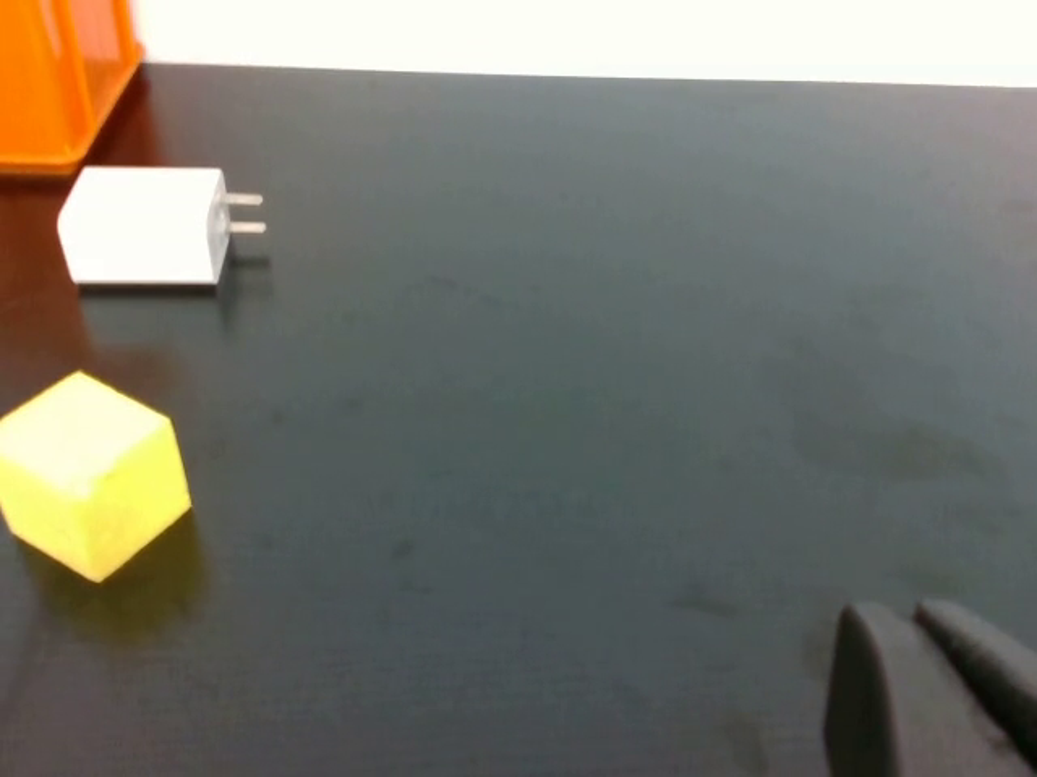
- How long is the white charger, as best you can tell in centimetres?
- close to 7.7 cm
- Could you tell me whether the white charger would fit into a gap 7 cm wide? Reply YES or NO.
- YES
- Depth to the white charger, please. I need it in centimetres.
- The white charger sits about 36.9 cm away.
